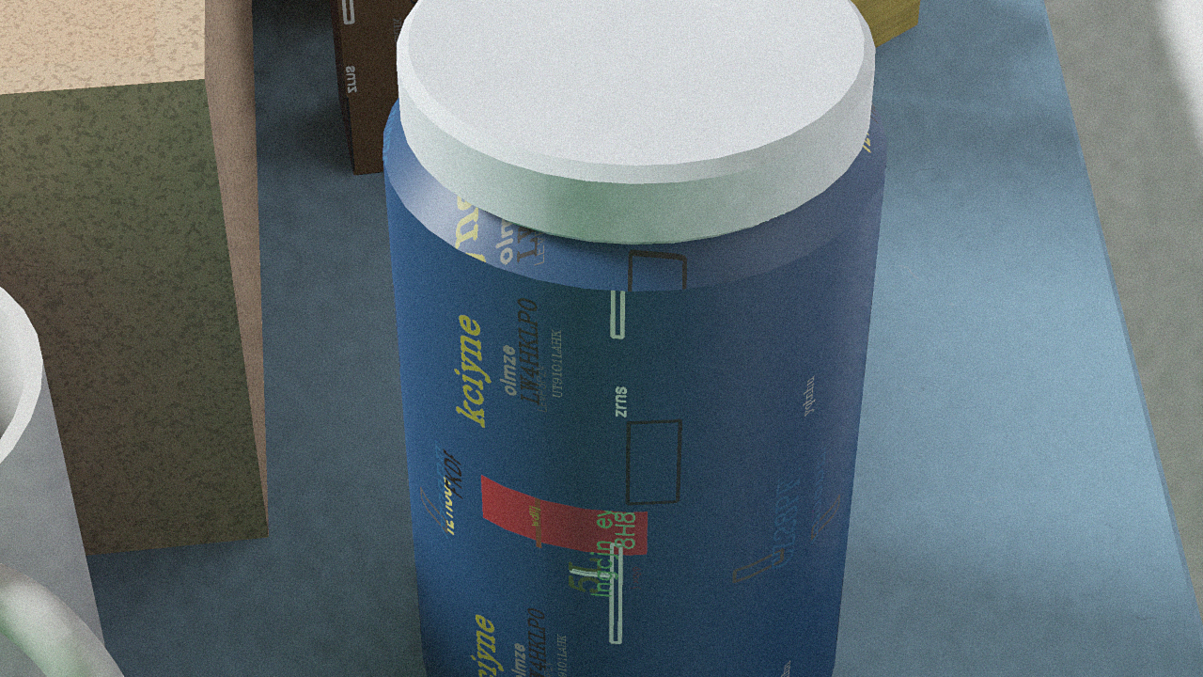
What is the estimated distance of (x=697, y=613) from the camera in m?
0.379

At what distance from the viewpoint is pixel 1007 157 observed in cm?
58.7

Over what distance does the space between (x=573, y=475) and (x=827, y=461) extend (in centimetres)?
4.9

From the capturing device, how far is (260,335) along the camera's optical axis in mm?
520

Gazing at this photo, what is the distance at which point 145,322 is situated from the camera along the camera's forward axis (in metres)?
0.431

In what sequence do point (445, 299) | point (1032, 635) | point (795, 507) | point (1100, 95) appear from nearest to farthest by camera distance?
point (445, 299) < point (795, 507) < point (1032, 635) < point (1100, 95)

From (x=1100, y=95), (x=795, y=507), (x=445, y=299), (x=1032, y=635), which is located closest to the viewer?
(x=445, y=299)

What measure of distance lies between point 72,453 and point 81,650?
112 mm

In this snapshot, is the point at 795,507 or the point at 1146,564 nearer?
the point at 795,507

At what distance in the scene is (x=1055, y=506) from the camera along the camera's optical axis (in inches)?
18.93

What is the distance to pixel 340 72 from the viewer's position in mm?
578

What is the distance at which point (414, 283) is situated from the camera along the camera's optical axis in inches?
14.02

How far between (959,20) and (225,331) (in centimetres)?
29.3

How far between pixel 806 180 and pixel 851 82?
1.9 centimetres

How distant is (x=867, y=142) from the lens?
35.6 cm

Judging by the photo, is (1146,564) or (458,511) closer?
(458,511)

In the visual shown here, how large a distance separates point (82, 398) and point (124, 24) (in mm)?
224

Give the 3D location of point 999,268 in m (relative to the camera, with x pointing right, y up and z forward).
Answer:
(0.102, 0.018, 0.548)

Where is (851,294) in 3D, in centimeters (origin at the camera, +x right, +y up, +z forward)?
(4.2, 0.7, 35.6)

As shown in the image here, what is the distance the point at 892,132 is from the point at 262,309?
0.184 m

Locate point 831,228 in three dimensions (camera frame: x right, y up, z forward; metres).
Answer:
(0.037, 0.018, 0.341)

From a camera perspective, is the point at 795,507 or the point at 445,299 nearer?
the point at 445,299

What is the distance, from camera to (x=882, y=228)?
562 mm
